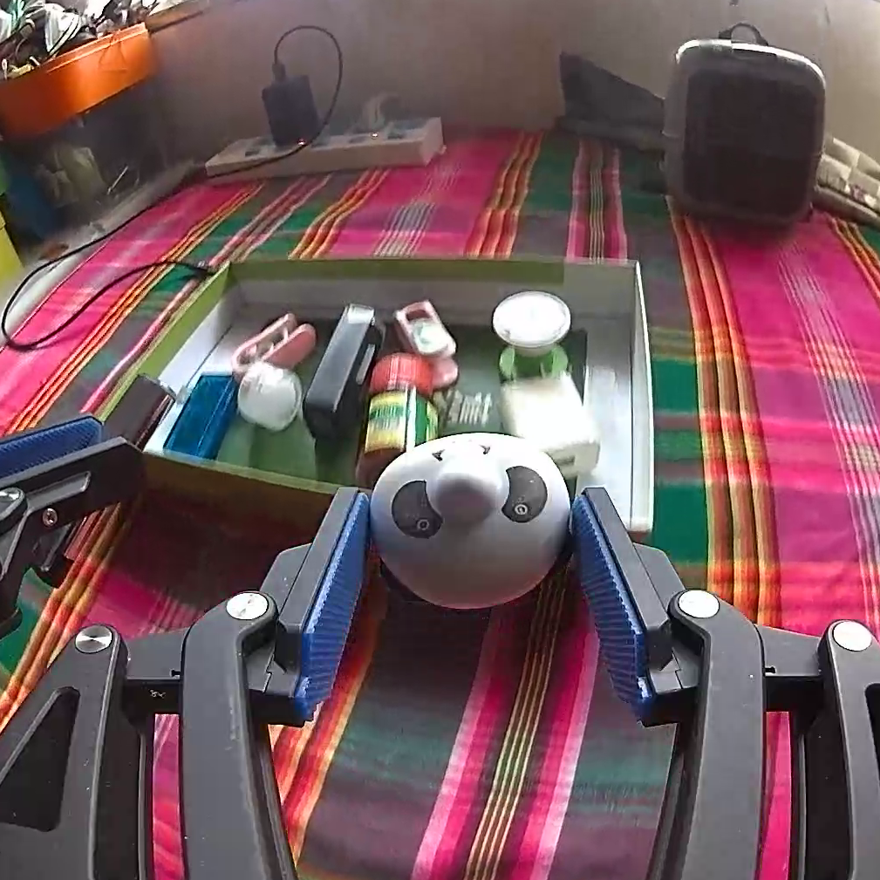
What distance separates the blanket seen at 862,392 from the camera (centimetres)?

Approximately 23 cm

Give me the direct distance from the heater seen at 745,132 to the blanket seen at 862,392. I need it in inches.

Approximately 8 in

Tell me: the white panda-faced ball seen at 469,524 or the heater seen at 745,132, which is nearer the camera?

The white panda-faced ball

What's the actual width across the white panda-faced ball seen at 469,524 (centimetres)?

Approximately 4 cm

